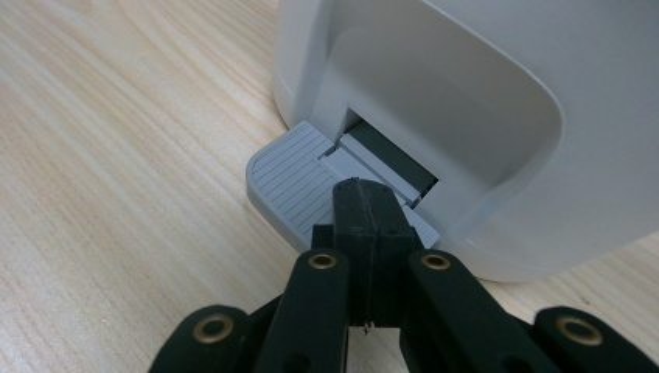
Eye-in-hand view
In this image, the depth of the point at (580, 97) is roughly 2.6 inches.
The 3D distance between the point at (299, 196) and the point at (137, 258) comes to 2.1 inches.
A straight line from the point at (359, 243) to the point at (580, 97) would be 2.1 inches long.
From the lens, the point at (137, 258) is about 4.0 inches away.
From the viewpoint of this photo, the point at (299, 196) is 4.7 inches away.
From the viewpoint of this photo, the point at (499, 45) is 2.8 inches away.
